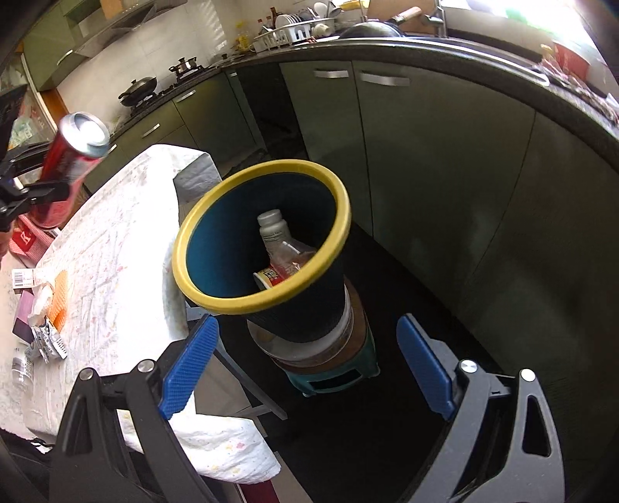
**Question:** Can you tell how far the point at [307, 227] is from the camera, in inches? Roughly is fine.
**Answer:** about 15 in

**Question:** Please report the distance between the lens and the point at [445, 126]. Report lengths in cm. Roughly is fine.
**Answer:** about 33 cm

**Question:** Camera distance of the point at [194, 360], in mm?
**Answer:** about 83 mm

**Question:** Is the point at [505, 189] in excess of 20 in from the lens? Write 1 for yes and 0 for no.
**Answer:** 0

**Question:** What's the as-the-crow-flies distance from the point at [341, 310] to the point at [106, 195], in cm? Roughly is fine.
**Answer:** about 59 cm

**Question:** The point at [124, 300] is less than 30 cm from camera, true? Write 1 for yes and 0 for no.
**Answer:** 1

